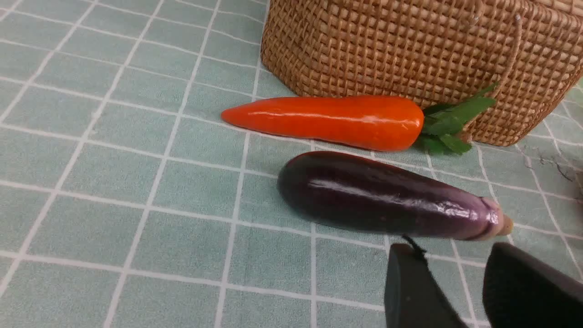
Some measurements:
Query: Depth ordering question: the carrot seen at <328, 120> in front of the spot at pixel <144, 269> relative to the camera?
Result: Nope.
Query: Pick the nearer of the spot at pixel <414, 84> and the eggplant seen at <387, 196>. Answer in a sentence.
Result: Of the two, the spot at pixel <414, 84> and the eggplant seen at <387, 196>, the one nearest the camera is the eggplant seen at <387, 196>.
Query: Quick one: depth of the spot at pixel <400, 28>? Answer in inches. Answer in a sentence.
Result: Relative to the camera, the spot at pixel <400, 28> sits at a depth of 11.3 inches.
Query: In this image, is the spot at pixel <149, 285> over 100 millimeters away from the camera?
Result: Yep.
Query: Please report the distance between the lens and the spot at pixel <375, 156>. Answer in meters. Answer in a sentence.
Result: Seen from the camera, the spot at pixel <375, 156> lies at a depth of 0.304 meters.
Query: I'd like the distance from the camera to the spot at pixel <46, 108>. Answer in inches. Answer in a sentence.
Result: The camera sees the spot at pixel <46, 108> at a depth of 9.9 inches.
